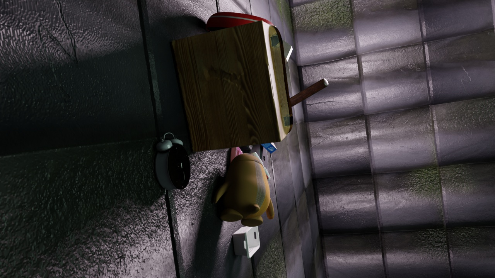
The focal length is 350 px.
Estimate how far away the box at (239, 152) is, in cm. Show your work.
Endpoints: (229, 158), (270, 177)
Actual size ≈ 15.0 cm
Apparent size = √((270 − 229)² + (177 − 158)²) = 45 px
Depth = focal length × actual size / apparent size = 350 × 15.0 / 45 = 116.7 cm
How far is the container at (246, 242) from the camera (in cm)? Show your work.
Endpoints: (248, 226), (248, 258)
Actual size ≈ 9.9 cm
Apparent size = 258 − 226 = 32 px
Depth = focal length × actual size / apparent size = 350 × 9.9 / 32 = 108.3 cm
